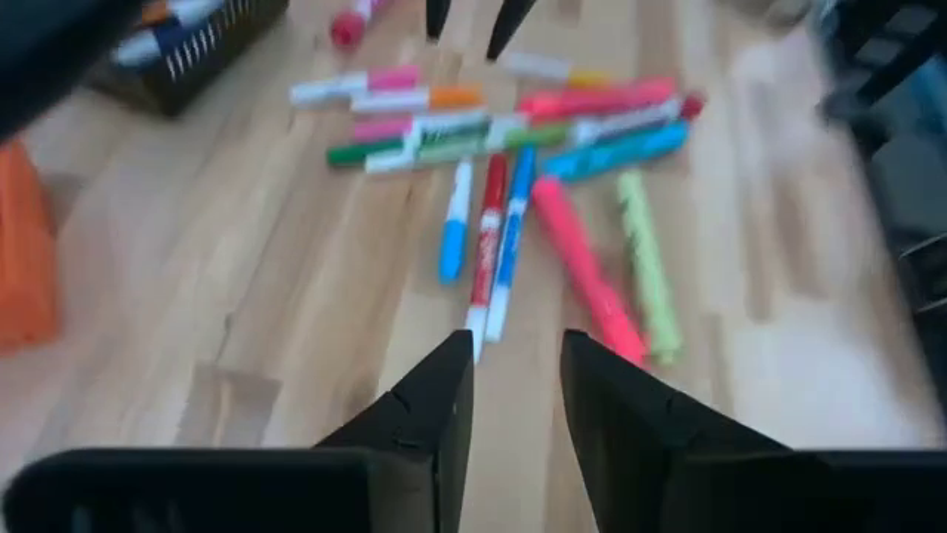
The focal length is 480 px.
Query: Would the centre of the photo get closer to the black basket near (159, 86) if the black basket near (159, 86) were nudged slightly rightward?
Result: yes
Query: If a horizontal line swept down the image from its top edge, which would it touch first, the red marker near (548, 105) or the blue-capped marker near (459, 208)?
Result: the red marker
